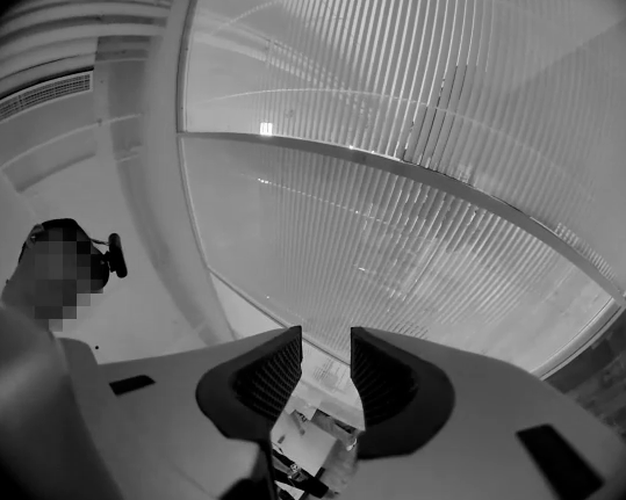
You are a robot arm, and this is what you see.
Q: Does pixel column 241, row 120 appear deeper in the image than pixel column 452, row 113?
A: yes
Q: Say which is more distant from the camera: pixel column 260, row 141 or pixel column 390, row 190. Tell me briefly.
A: I think pixel column 260, row 141.
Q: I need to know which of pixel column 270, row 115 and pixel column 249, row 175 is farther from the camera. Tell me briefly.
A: The farther one is pixel column 249, row 175.
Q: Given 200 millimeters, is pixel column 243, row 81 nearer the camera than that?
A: no
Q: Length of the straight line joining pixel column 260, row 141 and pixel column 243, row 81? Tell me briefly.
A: The distance is about 257 millimeters.
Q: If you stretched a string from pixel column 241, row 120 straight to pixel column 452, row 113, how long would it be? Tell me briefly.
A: Roughly 688 millimeters in a straight line.
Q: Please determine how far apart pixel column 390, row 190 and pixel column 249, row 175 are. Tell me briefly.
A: Approximately 552 millimeters.
